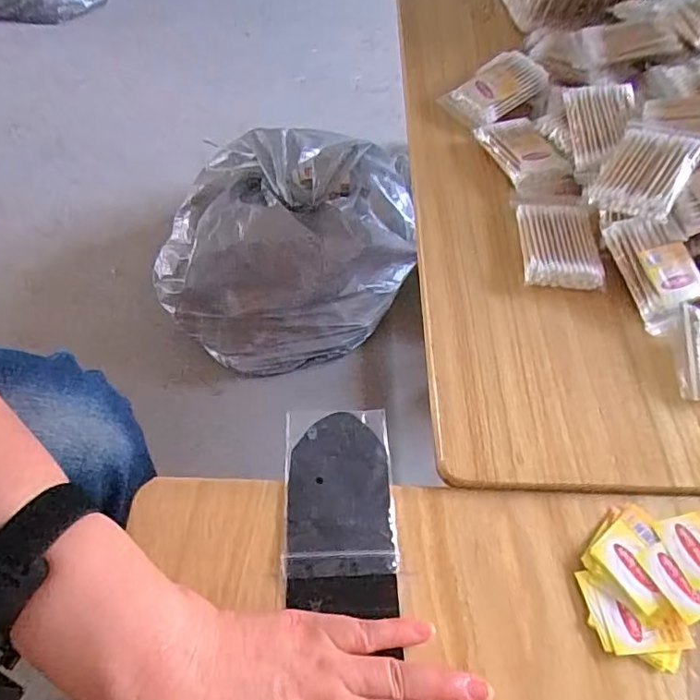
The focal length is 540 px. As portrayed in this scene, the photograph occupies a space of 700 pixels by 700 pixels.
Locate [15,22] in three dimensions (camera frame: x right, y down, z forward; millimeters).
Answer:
(-925, -905, 1472)

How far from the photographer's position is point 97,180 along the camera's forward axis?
3.839 ft

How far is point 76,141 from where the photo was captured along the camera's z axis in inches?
48.93

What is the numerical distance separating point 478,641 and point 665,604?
0.10m

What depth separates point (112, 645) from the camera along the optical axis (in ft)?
0.70

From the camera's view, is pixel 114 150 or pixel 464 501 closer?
pixel 464 501

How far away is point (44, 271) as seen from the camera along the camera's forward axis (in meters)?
1.07

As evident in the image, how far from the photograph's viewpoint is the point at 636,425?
1.136ft

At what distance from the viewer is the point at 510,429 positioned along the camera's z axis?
33.9 centimetres

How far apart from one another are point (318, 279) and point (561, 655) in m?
0.67

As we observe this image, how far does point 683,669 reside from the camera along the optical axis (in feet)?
0.91

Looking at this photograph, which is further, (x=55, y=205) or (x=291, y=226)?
(x=55, y=205)

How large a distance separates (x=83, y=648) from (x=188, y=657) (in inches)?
1.63

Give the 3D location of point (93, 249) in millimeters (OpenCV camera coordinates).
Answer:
(-500, -196, 1044)

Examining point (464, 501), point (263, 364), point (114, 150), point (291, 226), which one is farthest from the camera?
point (114, 150)

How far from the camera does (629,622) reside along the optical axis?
287 mm

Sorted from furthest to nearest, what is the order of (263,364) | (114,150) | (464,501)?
(114,150) → (263,364) → (464,501)

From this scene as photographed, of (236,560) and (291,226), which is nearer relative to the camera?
(236,560)

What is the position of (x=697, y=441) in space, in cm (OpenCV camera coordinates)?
(21.7, 5.7, 34.2)

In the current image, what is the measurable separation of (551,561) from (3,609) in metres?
0.27

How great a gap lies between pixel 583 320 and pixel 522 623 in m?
0.21

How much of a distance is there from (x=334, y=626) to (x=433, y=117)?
1.532 ft

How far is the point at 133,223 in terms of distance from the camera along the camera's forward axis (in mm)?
1051
